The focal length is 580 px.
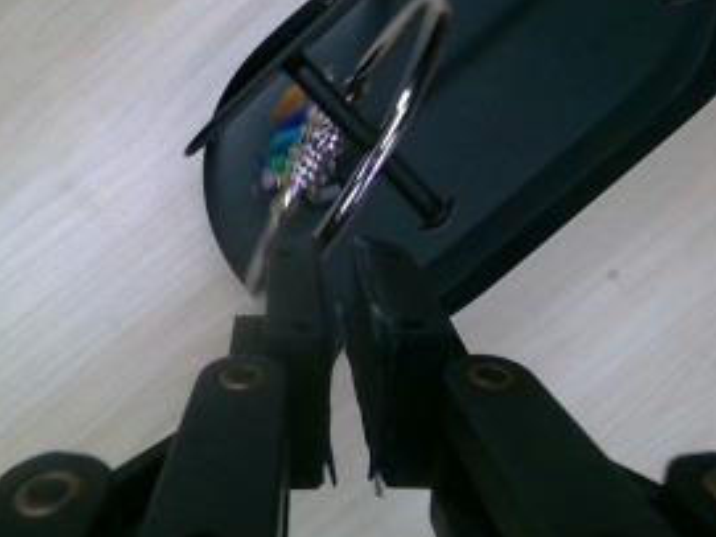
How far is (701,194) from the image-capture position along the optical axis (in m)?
0.326

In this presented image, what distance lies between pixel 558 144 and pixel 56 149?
0.820ft

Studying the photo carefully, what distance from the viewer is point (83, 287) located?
0.268 m

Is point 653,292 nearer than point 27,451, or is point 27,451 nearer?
point 27,451

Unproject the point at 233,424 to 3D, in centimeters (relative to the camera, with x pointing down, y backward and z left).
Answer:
(1.7, -6.1, 1.3)

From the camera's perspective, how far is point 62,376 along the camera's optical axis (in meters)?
0.272

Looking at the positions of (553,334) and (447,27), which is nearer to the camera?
(447,27)

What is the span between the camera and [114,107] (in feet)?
0.852

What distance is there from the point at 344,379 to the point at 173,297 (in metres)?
0.098

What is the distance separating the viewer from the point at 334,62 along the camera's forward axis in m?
0.275

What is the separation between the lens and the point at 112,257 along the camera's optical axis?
269mm

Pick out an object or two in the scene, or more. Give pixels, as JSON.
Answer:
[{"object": "key ring", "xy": [389, 104]}]

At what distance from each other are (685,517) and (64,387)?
281 mm

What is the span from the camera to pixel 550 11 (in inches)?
11.59

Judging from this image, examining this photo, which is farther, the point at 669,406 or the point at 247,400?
the point at 669,406

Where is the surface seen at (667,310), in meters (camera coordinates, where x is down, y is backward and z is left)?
(0.022, -0.331, -0.163)

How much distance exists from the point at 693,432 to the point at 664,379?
0.116ft

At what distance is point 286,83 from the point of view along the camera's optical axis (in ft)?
0.893
